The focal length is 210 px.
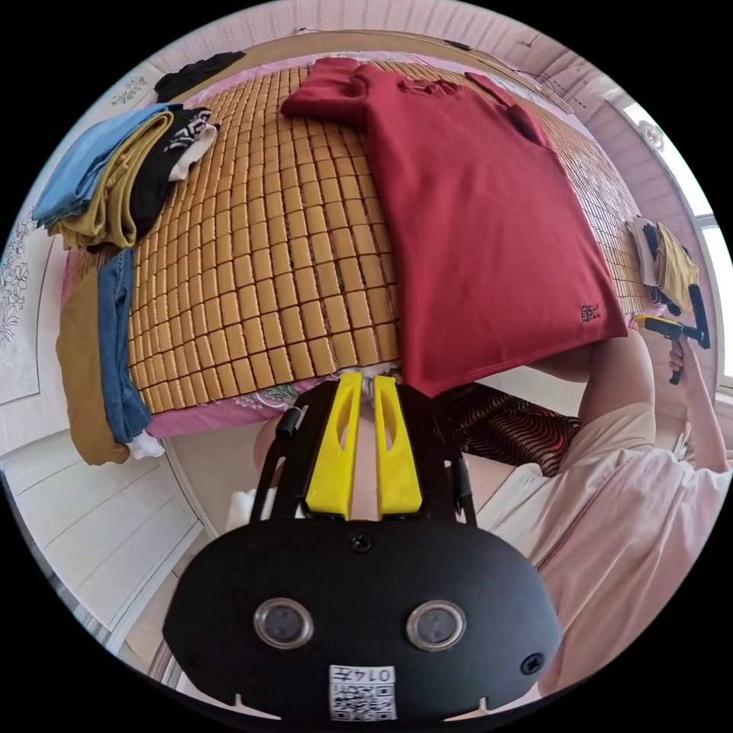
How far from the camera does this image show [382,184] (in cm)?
20.6

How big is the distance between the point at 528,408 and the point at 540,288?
30.9 centimetres

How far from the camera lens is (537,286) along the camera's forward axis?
23.4cm

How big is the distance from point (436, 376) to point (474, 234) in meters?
0.192

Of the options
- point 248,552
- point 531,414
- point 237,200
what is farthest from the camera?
point 531,414

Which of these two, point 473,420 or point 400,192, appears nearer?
point 400,192

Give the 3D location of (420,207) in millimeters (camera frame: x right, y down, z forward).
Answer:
(62, -203, 210)

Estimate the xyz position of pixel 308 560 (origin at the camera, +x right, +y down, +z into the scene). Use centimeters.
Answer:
(-1.5, 4.7, 4.1)

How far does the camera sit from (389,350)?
0.235 metres

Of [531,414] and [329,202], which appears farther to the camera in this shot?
[531,414]

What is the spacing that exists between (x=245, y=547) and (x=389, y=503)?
45 mm

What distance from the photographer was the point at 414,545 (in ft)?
0.147

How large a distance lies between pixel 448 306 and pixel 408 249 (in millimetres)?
79

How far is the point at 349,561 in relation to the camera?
41 mm

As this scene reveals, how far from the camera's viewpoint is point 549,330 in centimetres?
24.3

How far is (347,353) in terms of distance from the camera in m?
0.232

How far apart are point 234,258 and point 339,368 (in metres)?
0.195

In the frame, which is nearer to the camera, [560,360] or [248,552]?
[248,552]

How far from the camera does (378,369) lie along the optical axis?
244mm

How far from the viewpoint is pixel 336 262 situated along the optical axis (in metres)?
0.224

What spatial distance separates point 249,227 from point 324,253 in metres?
0.114

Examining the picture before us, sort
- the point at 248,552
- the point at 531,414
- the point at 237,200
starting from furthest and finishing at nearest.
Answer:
the point at 531,414 > the point at 237,200 > the point at 248,552

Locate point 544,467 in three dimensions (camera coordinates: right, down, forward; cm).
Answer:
(31.6, 16.7, 28.8)
